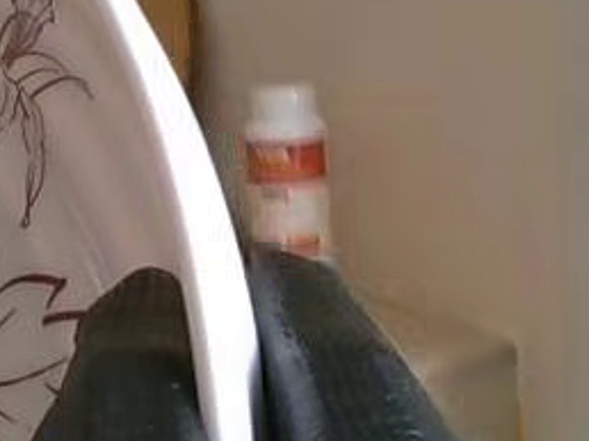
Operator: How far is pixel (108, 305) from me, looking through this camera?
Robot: Roughly 7.5cm.
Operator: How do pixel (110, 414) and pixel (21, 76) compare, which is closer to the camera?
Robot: Pixel (110, 414).
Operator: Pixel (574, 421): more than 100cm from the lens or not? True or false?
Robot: False.
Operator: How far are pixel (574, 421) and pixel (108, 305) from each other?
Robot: Roughly 44.9cm.
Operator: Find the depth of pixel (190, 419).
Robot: Roughly 6.5cm.
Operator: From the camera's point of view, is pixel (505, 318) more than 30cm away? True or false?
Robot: True.
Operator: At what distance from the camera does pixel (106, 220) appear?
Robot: Roughly 10.6cm.
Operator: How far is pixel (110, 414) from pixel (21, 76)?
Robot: Roughly 6.6cm.
